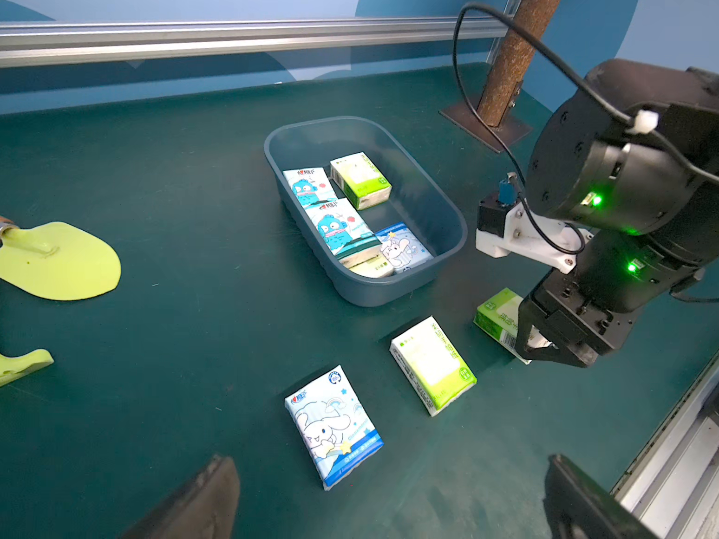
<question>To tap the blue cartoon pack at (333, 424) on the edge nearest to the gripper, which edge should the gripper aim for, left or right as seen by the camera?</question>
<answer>right</answer>
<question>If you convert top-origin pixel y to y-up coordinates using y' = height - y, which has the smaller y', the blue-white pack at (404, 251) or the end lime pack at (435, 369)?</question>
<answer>the end lime pack</answer>
